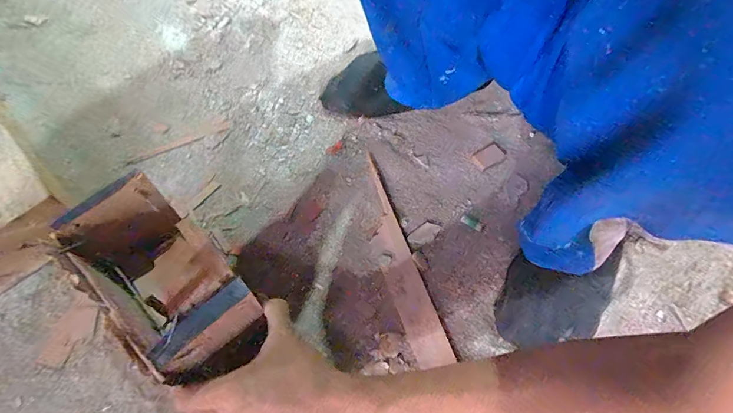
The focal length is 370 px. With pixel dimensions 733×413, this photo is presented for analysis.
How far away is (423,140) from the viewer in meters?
0.481

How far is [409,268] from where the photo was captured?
40.4cm

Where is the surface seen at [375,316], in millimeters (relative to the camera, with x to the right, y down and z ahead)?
(9, 112, 383)

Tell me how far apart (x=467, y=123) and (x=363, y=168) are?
0.154 meters

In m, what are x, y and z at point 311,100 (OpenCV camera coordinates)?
(-0.075, -0.143, 0.506)

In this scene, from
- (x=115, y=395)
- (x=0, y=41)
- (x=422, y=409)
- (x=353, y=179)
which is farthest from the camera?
(x=0, y=41)

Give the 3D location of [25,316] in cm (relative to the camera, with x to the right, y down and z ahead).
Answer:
(-33.9, 10.9, 37.2)

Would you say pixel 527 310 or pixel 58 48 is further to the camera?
pixel 58 48

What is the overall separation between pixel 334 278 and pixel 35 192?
0.294 metres

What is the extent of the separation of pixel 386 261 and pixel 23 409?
360 millimetres

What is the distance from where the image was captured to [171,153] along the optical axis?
1.523 feet

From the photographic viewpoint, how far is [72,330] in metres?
0.370

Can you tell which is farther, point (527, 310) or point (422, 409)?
point (527, 310)

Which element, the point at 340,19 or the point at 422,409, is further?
the point at 340,19

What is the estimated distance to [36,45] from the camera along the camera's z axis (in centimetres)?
52.9

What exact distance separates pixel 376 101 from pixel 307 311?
0.281 meters

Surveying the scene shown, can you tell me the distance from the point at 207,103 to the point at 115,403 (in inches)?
13.95

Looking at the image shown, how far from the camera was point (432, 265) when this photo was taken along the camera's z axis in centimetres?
41.1

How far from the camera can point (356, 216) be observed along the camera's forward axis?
17.04 inches

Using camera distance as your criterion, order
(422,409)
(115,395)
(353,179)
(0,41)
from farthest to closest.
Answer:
(0,41) → (353,179) → (115,395) → (422,409)

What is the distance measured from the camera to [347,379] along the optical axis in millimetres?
289

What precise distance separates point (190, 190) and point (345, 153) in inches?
7.49

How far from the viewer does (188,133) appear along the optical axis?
479mm
